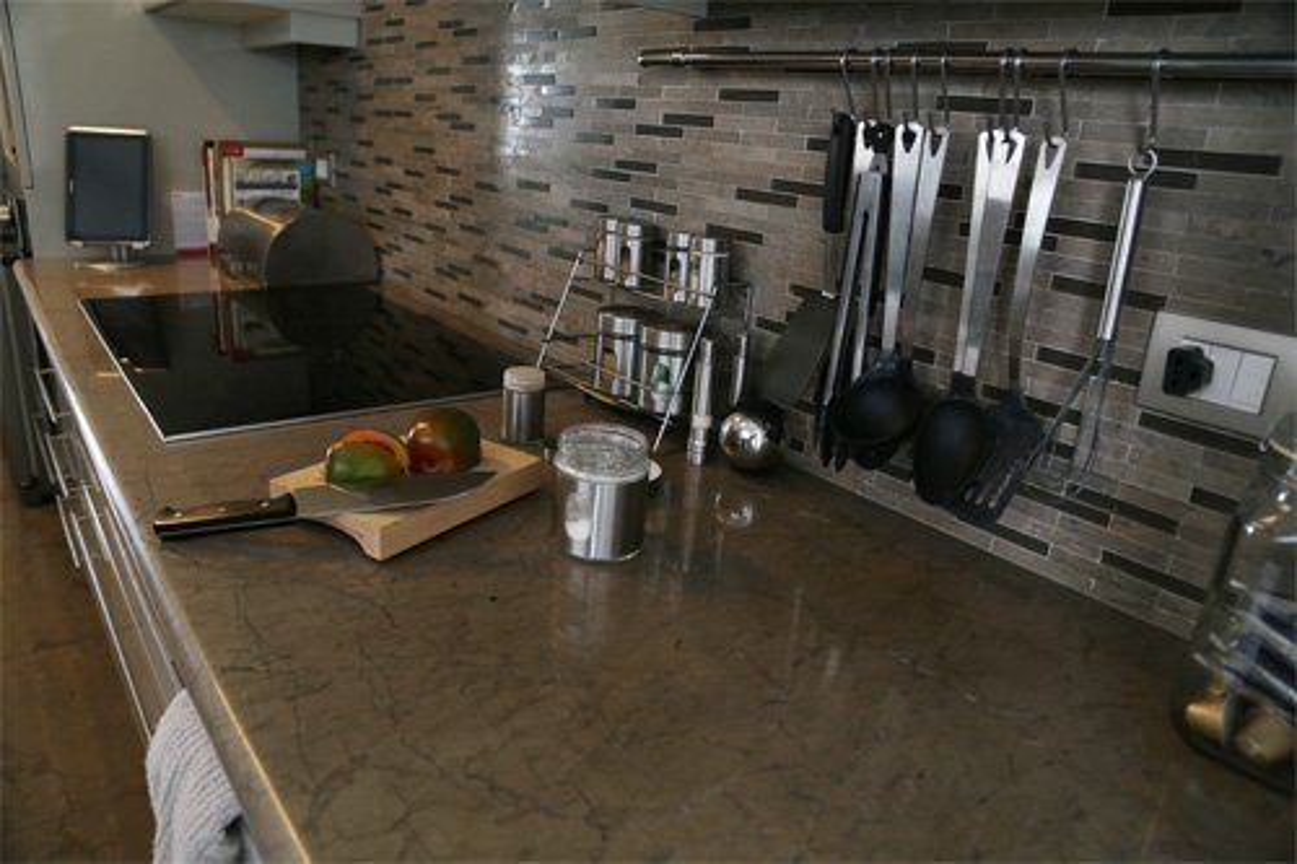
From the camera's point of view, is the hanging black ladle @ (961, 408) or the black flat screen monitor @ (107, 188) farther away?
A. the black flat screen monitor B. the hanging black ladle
A
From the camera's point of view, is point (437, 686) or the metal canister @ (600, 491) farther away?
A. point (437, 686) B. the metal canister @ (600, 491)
B
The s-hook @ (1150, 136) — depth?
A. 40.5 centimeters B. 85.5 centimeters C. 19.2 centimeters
B
